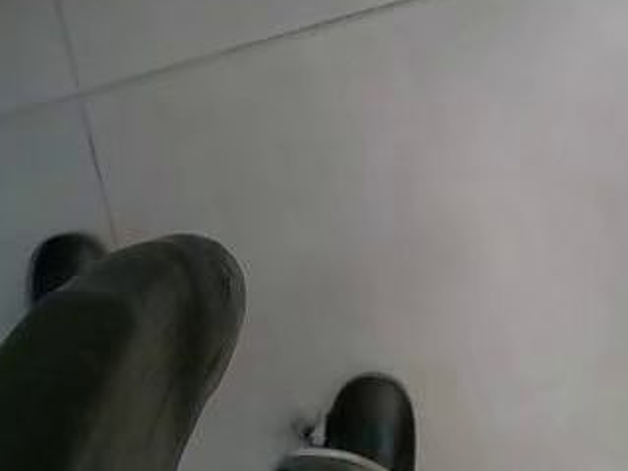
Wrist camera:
Can you measure the tiled floor at x=512, y=117 to the surface at x=426, y=359?
Answer: 20.3cm
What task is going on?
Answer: No clear task is visible; the camera is just pointing down past someone's leg at the floor.
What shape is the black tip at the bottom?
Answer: rounded
How far from the camera would you say the surface at x=552, y=178 is?
Answer: 61.2cm
distance from camera to the tiled floor at x=512, y=117?
Answer: 61.3cm
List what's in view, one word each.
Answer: floor, leg, shoes
